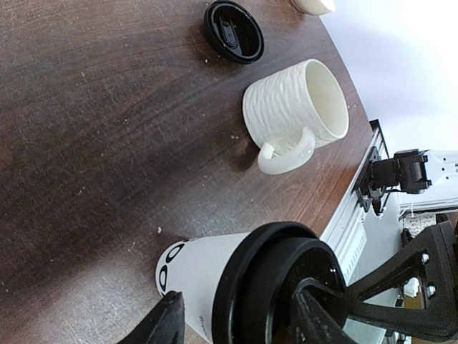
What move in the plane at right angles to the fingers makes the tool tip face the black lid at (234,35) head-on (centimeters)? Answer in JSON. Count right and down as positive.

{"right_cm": -0.5, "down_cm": -14.1}

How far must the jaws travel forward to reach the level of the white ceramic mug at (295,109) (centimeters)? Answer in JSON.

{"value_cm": 15.8}

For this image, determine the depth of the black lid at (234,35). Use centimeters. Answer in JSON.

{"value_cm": 26.7}

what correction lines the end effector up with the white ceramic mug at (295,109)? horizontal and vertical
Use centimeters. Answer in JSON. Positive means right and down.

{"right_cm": 5.2, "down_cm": -5.8}

